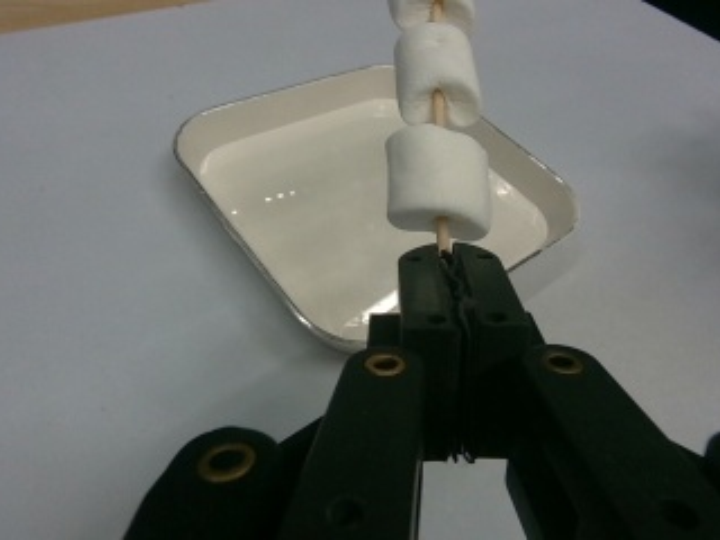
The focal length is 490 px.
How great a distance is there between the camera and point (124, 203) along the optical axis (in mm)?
220

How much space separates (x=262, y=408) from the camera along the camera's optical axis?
0.169m

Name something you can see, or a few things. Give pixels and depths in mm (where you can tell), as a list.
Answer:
- marshmallow skewer [437, 178]
- white tray [259, 203]: 226 mm

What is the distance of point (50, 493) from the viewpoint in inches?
5.82

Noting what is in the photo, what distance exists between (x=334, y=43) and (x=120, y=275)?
0.215 meters

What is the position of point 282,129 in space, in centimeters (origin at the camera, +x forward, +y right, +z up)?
(25.9, -4.0, 7.4)

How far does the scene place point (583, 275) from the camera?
0.224 metres

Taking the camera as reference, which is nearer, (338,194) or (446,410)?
(446,410)

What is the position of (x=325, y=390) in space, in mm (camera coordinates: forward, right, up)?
(175, -12, -43)

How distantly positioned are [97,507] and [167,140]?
169 millimetres

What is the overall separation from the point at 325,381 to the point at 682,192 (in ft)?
0.791

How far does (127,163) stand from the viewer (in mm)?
236

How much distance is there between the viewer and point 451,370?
0.076 meters

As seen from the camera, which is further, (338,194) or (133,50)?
(133,50)

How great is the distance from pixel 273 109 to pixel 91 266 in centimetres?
11.5

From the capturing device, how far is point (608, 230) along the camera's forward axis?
24.5 centimetres

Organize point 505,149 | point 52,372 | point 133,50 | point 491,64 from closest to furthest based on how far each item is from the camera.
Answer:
1. point 52,372
2. point 505,149
3. point 133,50
4. point 491,64

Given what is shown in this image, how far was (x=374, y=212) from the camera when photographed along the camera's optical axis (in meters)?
0.230
